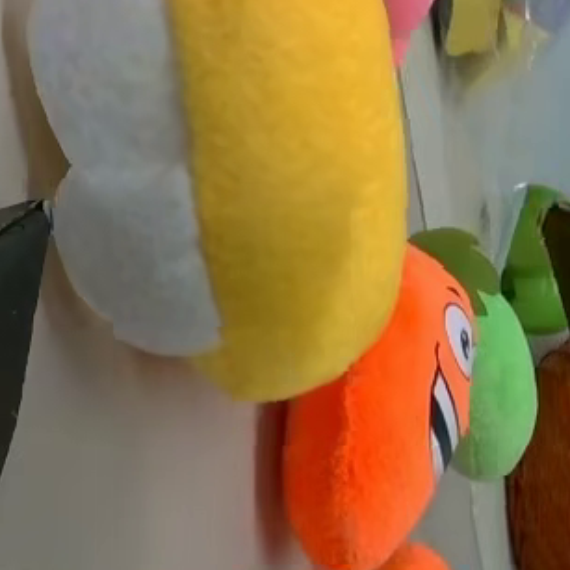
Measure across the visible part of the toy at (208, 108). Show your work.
Physical span ≈ 5.7 cm
Endpoints: (54, 129), (394, 83)
Span in the image = √((394 - 54)² + (129 - 83)²) = 343 px
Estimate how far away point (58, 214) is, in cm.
11.4
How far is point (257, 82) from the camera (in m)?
0.11
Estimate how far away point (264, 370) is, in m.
0.13
